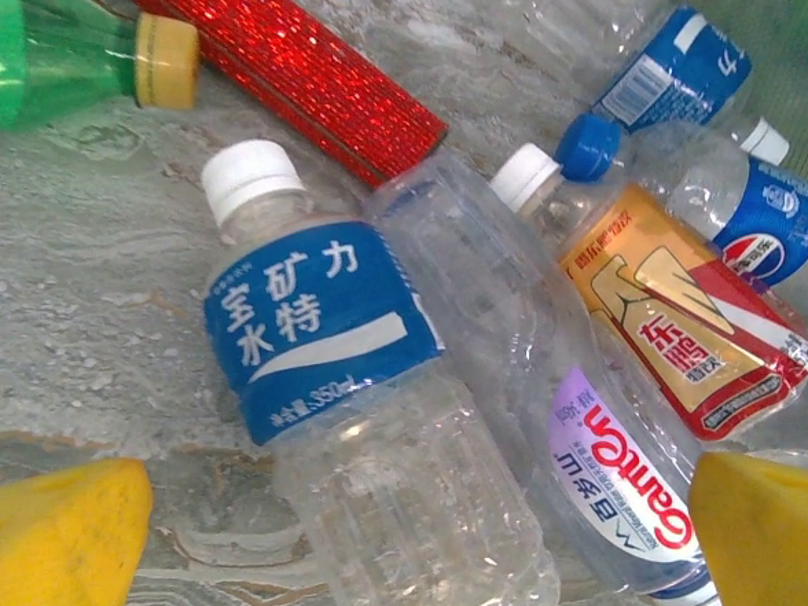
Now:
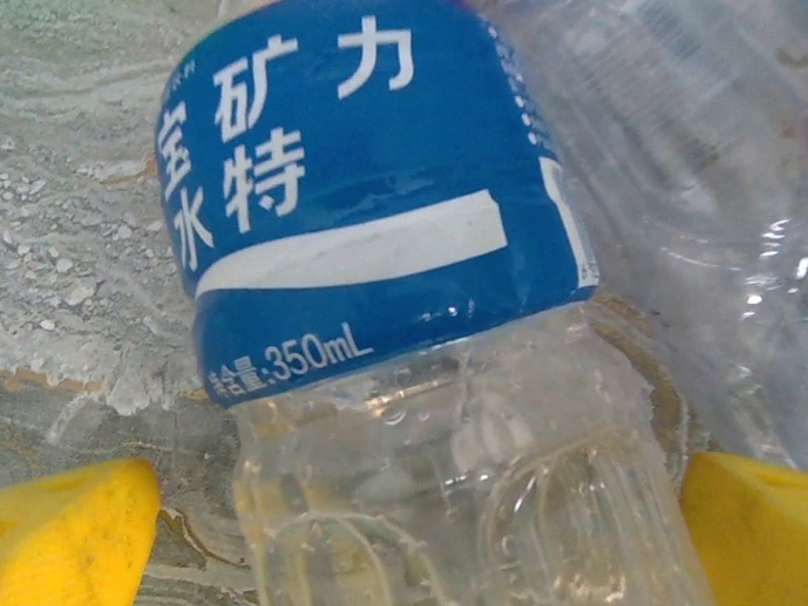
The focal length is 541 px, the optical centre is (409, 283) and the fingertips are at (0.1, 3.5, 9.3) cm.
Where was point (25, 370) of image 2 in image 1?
[59, 435]
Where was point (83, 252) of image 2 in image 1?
[104, 353]
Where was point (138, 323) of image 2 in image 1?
[143, 401]
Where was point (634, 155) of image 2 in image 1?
[456, 296]
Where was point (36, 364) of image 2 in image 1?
[67, 431]
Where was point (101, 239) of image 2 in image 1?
[118, 345]
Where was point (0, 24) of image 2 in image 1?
[48, 199]
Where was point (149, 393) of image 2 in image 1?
[150, 449]
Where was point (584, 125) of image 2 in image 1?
[429, 278]
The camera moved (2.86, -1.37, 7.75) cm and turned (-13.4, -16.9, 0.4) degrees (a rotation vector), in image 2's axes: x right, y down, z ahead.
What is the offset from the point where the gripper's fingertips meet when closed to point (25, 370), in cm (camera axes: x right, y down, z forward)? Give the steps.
In image 1: (59, 435)
Lens distortion: small
Corrected for the turn = (59, 435) rotated by (13.4, 16.9, -0.4) degrees = (262, 295)
Disparity in x = 262 - 25 = 237 px
Pixels from centre = 262 - 409 = -147 px
Depth = (focal length * move right - pixels from centre * move ahead) / disparity = (541 * 2.86 - (-147) * 7.75) / 237 = (1547.26 - (-1139.25)) / 237 = 2686.51 / 237 = 11.3 cm
Right of the camera = (x - centre x) * depth / focal length = (25 - 409) * 11.3 / 541 = -8.0 cm
Down from the camera = (y - centre y) * depth / focal length = (370 - 283) * 11.3 / 541 = 1.8 cm
Offset = (right, down, depth) - fingertips = (-8.0, 1.8, 11.3) - (0.1, 3.5, 9.3) = (-8.1, -1.7, 2.0) cm
Would closing now pinch that exact spot? no
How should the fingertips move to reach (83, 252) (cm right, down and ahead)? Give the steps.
In image 1: (104, 353)
Lens distortion: small
Corrected for the turn = (104, 353) rotated by (13.4, 16.9, -0.4) degrees = (290, 226)
Disparity in x = 290 - 83 = 207 px
Pixels from centre = 290 - 409 = -119 px
Depth = (focal length * move right - pixels from centre * move ahead) / disparity = (541 * 2.86 - (-119) * 7.75) / 207 = (1547.26 - (-922.25)) / 207 = 2469.51 / 207 = 11.9 cm
Right of the camera = (x - centre x) * depth / focal length = (83 - 409) * 11.9 / 541 = -7.2 cm
Down from the camera = (y - centre y) * depth / focal length = (252 - 283) * 11.9 / 541 = -0.7 cm
Offset = (right, down, depth) - fingertips = (-7.2, -0.7, 11.9) - (0.1, 3.5, 9.3) = (-7.3, -4.2, 2.6) cm
Would closing now pinch that exact spot? no
